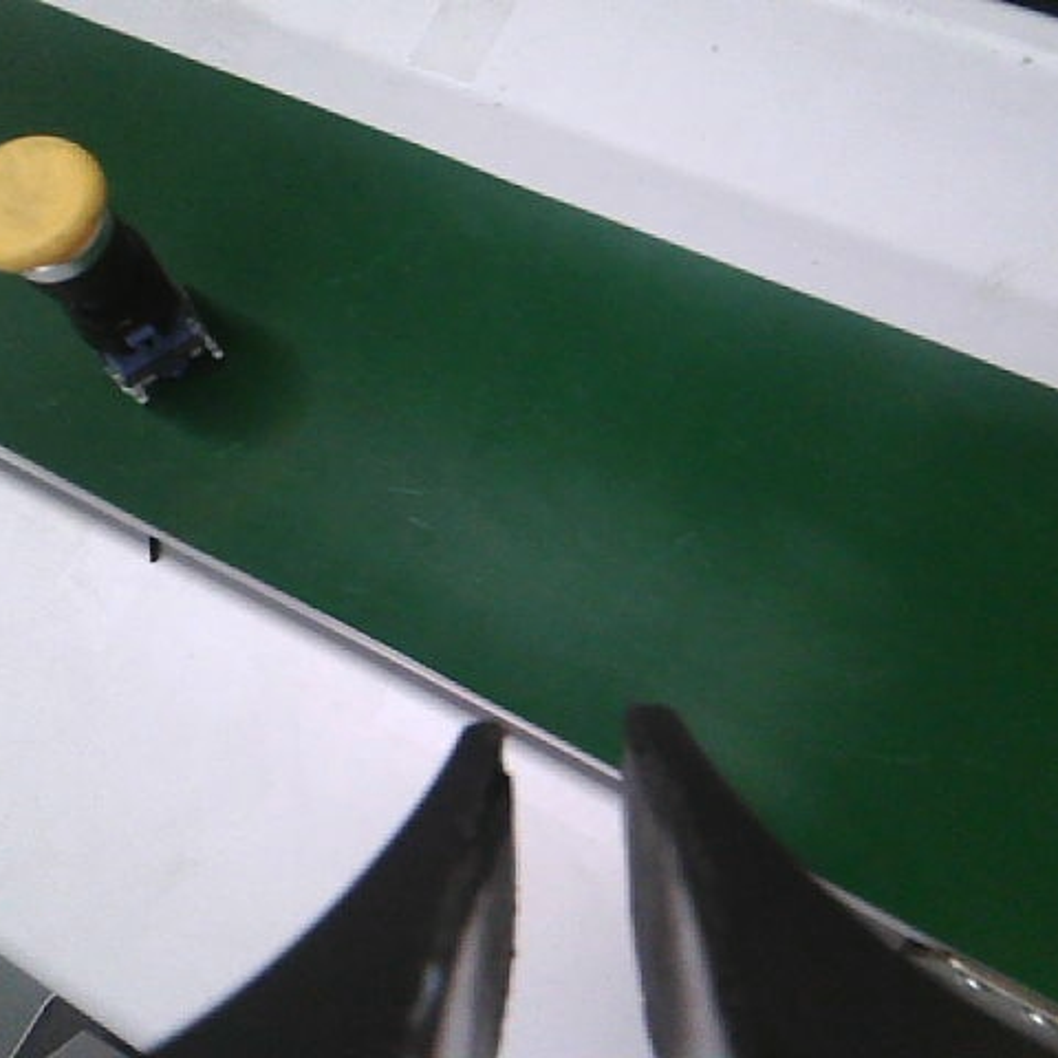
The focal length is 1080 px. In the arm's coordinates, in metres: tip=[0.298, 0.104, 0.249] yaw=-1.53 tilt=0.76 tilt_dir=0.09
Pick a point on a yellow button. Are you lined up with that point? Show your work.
Yellow button: at (31, 199)
Going straight down, the gripper lands at: (618, 896)
Offset right in the picture: about -0.136 m
Offset up in the picture: about 0.160 m
Picture right, in the arm's axes = (cos(yaw), sin(yaw)) = (cos(-1.53), sin(-1.53)) = (0.041, -0.999)
Picture up, in the arm's axes = (-sin(yaw), cos(yaw)) = (0.999, 0.041)
Move = offset right * picture right + offset up * picture up = -0.136 * (0.041, -0.999) + 0.160 * (0.999, 0.041) = (0.154, 0.142) m
Goal = tip + move = (0.298, 0.104) + (0.154, 0.142) = (0.452, 0.246) m
Length of the move = sqrt(0.154^2 + 0.142^2) = 0.209 m
Lined up (within 0.02 m)? 0.209 >= 0.02, so no
